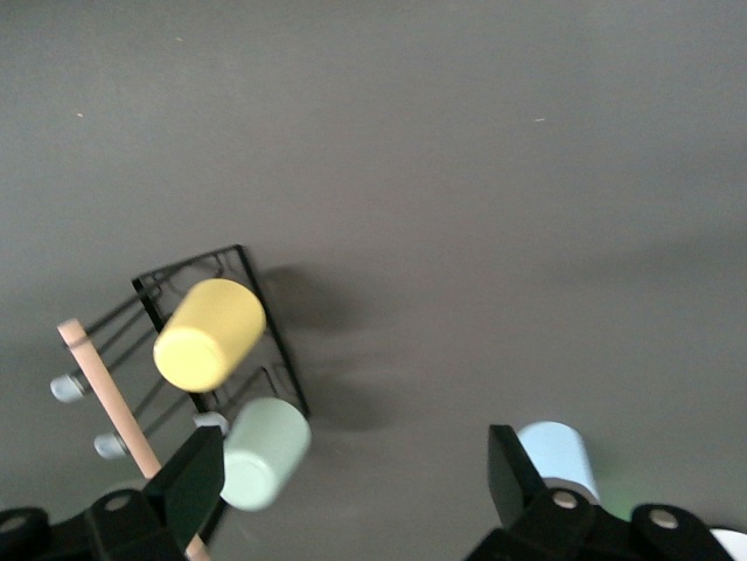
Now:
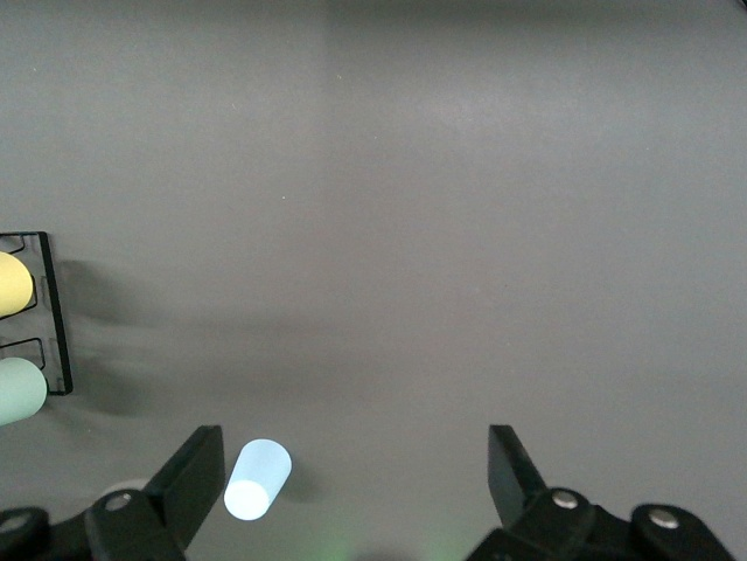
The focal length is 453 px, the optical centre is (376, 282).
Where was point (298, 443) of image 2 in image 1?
[583, 418]
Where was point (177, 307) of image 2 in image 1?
[417, 295]
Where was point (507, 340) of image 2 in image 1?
out of view
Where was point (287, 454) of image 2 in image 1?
[576, 432]
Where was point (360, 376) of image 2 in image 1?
[663, 324]
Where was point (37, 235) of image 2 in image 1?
[234, 250]
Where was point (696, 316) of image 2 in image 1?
out of view
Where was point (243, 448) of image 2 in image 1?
[519, 435]
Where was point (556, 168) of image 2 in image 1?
out of view
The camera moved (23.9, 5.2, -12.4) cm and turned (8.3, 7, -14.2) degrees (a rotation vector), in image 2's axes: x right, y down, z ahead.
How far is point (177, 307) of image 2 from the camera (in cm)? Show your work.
Match in image 1: (417, 295)
Lens distortion: small
Corrected for the turn = (417, 295) rotated by (-8.3, -7, 14.2) degrees = (350, 364)
Disparity in x = 350 - 177 = 173 px
Pixels from centre = 350 - 376 = -26 px
Depth = (focal length * move right - pixels from centre * move ahead) / disparity = (453 * 23.9 - (-26) * (-12.4)) / 173 = (10826.7 - 322.4) / 173 = 10504.3 / 173 = 60.7 cm
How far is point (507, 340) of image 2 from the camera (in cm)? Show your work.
Match in image 1: out of view, so can't triangulate
Estimated depth ~ 59.5 cm
